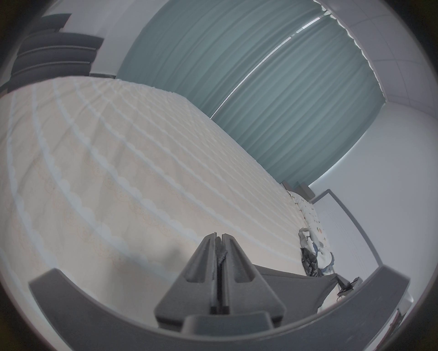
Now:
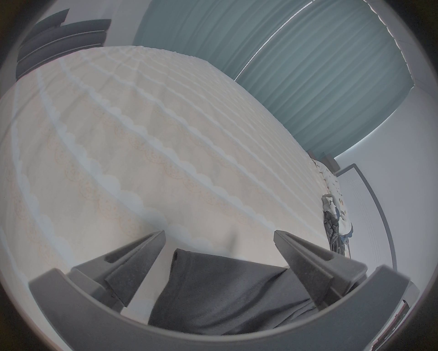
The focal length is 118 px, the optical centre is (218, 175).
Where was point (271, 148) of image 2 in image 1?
[241, 198]
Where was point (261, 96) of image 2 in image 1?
[236, 132]
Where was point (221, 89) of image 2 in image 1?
[193, 132]
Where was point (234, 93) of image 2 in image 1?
[206, 135]
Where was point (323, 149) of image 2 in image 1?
[297, 178]
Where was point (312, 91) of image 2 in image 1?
[285, 125]
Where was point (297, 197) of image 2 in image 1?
[269, 248]
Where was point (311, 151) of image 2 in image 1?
[285, 181]
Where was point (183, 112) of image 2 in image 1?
[139, 177]
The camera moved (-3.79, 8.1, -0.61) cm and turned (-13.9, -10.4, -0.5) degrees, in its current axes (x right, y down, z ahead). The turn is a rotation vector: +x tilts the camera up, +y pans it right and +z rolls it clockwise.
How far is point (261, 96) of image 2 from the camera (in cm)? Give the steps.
Match in image 1: (236, 132)
Lens distortion: too large to triangulate
Estimated depth ≈ 117.4 cm
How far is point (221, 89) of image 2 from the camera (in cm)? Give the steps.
Match in image 1: (193, 132)
Lens distortion: too large to triangulate
Estimated depth ≈ 46.4 cm
